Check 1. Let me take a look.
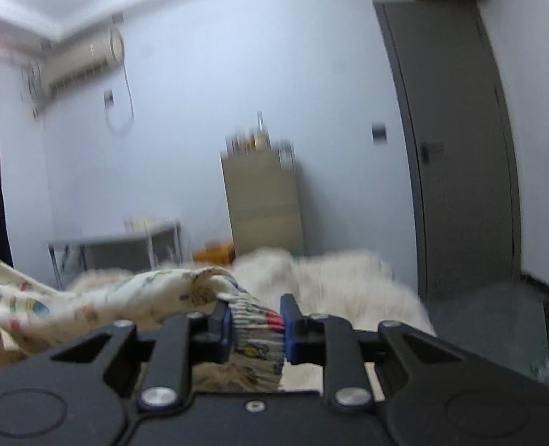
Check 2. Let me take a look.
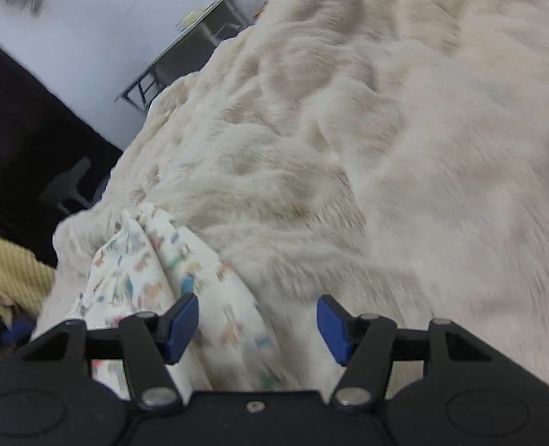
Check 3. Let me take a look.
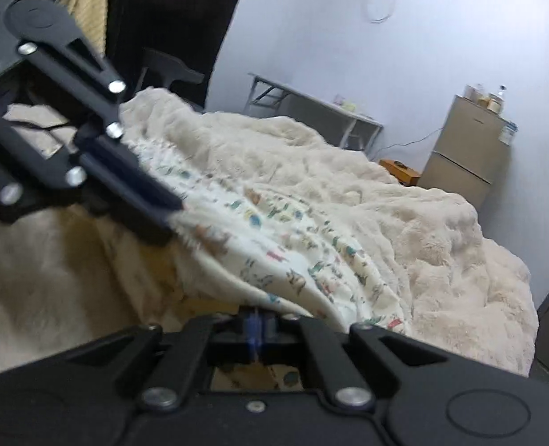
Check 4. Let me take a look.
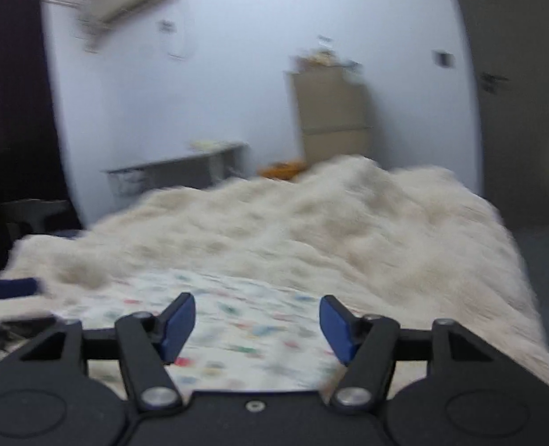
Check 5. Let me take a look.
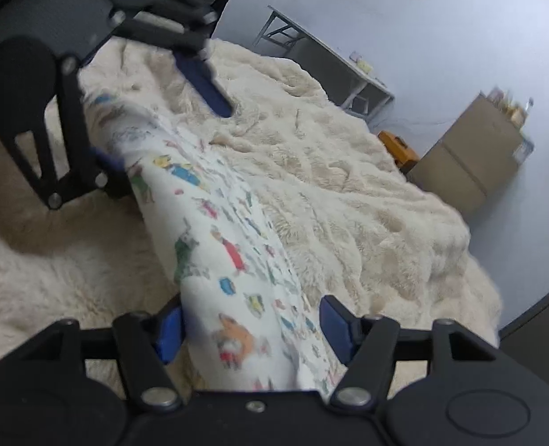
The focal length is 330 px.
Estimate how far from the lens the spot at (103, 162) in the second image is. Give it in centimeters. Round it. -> About 216 cm.
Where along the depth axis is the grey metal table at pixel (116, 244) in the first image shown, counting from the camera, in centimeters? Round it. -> About 221 cm.
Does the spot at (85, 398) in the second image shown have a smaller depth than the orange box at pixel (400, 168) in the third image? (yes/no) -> Yes.
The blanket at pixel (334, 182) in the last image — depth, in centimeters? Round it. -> About 77 cm.
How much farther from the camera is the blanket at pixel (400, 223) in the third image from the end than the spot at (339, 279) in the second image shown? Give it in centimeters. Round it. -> 44 cm.
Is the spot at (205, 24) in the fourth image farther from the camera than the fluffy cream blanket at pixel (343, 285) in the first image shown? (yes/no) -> Yes.
